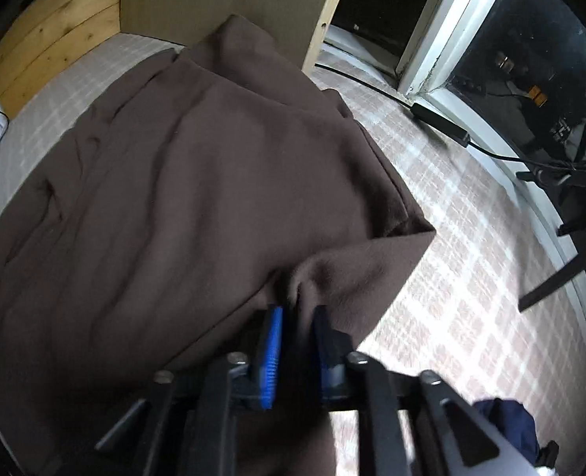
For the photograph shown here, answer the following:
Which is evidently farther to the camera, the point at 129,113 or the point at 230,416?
the point at 129,113

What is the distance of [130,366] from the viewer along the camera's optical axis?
0.10m

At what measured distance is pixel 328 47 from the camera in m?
0.25

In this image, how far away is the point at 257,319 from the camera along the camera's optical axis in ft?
0.37

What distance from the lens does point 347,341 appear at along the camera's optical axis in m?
0.09

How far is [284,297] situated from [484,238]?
0.19 metres

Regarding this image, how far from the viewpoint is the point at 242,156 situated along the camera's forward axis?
0.14 m

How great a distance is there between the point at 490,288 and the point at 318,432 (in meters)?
0.18

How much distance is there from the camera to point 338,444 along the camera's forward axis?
10.3cm

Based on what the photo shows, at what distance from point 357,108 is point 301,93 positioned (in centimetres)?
7.0

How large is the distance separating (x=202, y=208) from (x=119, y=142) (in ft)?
0.34

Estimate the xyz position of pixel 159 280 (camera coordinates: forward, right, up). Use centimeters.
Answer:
(11.2, -7.0, -2.1)

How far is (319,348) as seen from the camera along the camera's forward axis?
0.266 ft

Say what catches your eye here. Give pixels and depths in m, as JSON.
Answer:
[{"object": "pale checked cloth", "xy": [465, 286], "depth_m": 0.152}]

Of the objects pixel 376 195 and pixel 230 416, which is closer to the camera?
pixel 230 416

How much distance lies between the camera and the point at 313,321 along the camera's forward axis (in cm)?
10.1

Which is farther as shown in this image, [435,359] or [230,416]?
[435,359]

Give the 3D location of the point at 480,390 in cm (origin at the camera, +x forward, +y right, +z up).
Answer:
(12.1, 15.2, -12.1)
